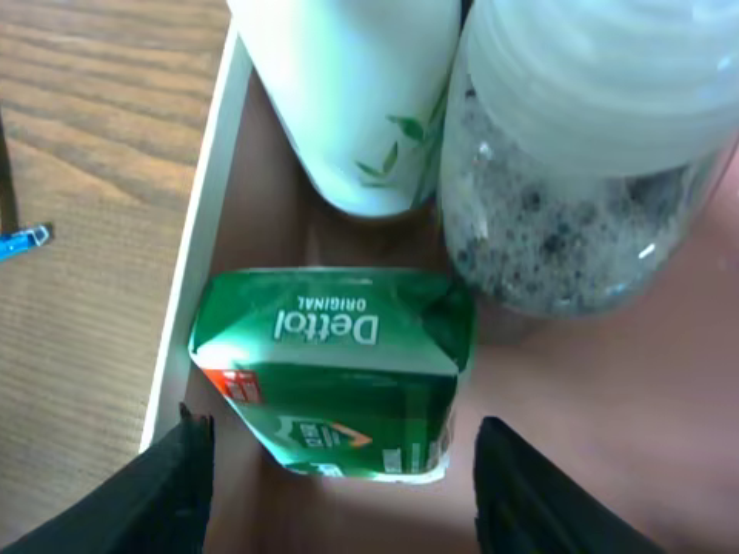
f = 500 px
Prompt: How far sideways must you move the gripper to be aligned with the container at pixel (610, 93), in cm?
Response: Roughly 3.3 centimeters right for the container at pixel (610, 93).

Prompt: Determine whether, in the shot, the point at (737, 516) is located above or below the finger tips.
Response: In the shot, the point at (737, 516) is below the finger tips.

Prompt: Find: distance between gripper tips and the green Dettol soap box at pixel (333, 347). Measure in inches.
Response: Looks like 1.0 inches.

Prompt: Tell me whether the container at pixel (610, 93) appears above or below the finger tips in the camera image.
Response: The container at pixel (610, 93) appears above the finger tips in the camera image.

